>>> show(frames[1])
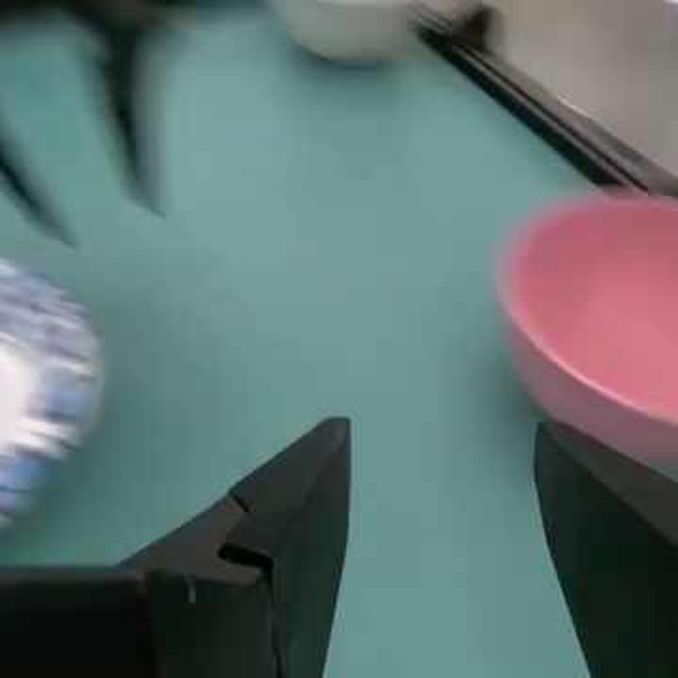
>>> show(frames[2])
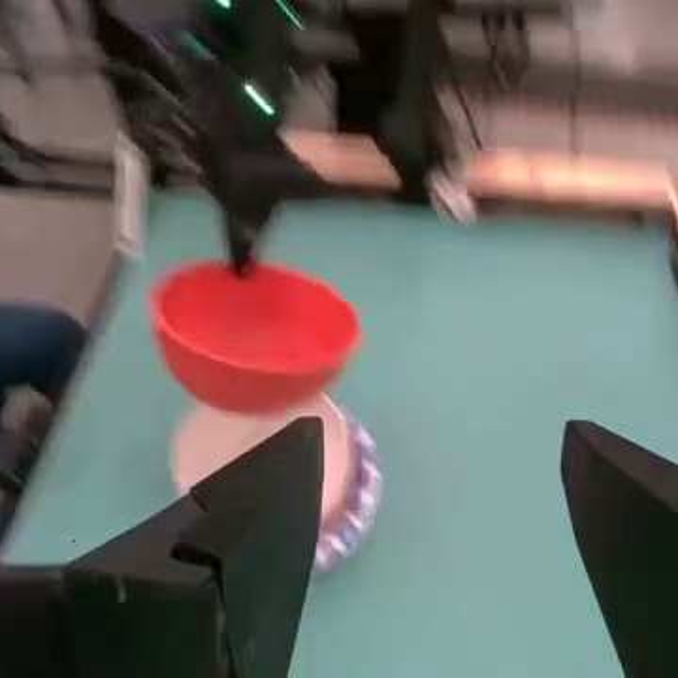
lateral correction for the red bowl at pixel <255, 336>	Left.
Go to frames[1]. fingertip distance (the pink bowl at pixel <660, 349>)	26.7 cm.
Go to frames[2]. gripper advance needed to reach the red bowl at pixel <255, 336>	34.8 cm.
